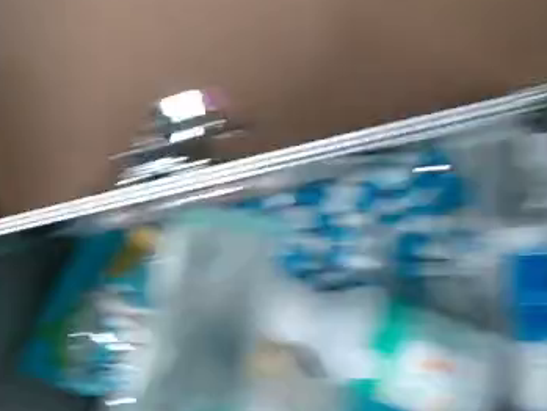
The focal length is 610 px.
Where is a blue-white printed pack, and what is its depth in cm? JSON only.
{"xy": [358, 223], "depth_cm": 26.8}
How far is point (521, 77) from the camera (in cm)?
25.2
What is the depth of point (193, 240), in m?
0.290
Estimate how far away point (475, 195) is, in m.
0.257
